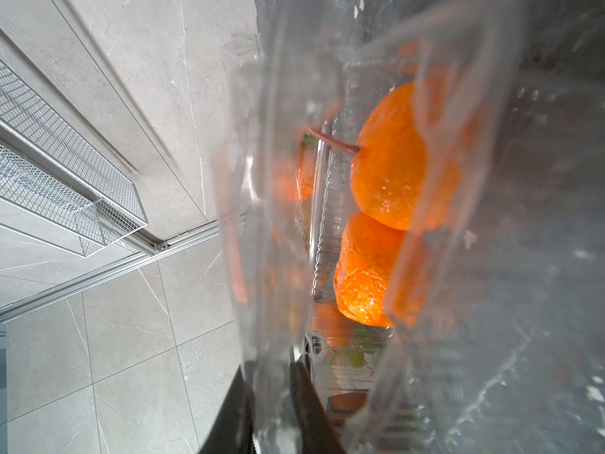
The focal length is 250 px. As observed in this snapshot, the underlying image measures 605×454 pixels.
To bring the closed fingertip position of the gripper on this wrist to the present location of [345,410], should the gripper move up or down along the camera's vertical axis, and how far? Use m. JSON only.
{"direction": "down", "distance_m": 0.134}

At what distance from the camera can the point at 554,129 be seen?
0.319 ft

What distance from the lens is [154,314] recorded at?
2.427 feet

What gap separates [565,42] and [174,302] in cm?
86.4

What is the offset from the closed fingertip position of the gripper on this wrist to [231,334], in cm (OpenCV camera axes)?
(-20.4, 24.6, 63.8)

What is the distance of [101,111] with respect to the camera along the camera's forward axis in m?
0.359

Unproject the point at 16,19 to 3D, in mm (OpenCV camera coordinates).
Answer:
(-305, -207, 239)

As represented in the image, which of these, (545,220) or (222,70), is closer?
(545,220)

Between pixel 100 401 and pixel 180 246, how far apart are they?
0.460 m

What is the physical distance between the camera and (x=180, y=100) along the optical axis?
0.405m

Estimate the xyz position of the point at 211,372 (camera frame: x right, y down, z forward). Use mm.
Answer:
(-262, 387, 700)

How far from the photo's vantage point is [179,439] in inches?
25.54

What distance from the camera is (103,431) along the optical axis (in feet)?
2.109

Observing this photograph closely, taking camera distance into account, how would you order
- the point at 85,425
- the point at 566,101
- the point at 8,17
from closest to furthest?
the point at 566,101
the point at 8,17
the point at 85,425

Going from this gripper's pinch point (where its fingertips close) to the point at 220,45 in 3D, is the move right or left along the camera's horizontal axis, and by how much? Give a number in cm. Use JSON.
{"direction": "left", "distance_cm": 11.0}

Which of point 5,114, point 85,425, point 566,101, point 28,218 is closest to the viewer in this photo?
point 566,101

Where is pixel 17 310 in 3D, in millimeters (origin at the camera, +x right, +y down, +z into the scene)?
(-897, 246, 702)

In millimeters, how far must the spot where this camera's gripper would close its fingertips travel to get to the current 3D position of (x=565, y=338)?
123

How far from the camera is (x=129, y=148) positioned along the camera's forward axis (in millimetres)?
437

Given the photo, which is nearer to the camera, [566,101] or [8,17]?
[566,101]

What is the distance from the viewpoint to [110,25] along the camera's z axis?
281 mm

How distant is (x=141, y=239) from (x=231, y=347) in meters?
0.391

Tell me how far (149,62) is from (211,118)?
138mm

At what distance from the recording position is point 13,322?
2.321 ft

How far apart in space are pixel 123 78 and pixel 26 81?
110 mm

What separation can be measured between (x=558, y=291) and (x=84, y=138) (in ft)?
1.804
